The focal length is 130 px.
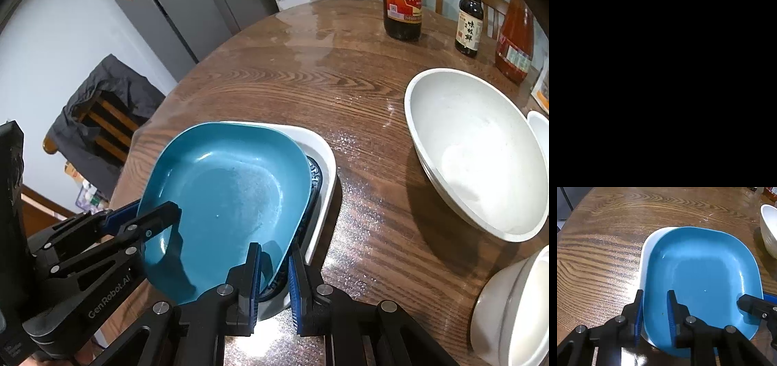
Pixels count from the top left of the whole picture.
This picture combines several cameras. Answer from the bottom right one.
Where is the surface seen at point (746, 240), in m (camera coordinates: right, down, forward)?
(0.151, -0.063, 0.208)

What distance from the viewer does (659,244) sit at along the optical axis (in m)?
0.13

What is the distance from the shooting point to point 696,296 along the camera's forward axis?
0.450 ft

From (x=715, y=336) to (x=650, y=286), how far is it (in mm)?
77

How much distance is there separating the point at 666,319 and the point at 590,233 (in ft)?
0.60

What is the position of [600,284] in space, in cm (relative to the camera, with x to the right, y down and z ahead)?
(-8.6, 1.2, 15.7)

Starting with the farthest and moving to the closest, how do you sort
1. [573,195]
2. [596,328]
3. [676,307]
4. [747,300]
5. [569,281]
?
[573,195] → [569,281] → [747,300] → [676,307] → [596,328]

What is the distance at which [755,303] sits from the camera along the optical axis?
108mm

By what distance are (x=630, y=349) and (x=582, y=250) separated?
6.38 inches

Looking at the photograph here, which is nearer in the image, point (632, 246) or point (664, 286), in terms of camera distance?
point (664, 286)

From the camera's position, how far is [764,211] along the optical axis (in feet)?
0.59

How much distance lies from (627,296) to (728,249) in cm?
13.9

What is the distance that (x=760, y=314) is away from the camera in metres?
0.10

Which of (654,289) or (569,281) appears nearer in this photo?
(654,289)

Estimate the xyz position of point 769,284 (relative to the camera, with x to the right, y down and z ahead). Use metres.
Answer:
(0.177, 0.020, 0.175)

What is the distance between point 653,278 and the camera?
13.0 centimetres

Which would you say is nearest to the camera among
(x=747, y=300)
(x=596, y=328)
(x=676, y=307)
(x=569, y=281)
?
(x=596, y=328)

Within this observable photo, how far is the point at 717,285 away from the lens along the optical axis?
143 millimetres

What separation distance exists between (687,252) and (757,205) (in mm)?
322

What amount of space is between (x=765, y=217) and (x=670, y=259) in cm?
22.7

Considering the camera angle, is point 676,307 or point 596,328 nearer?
point 596,328

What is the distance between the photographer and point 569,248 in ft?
0.57

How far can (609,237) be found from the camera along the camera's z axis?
18.7cm
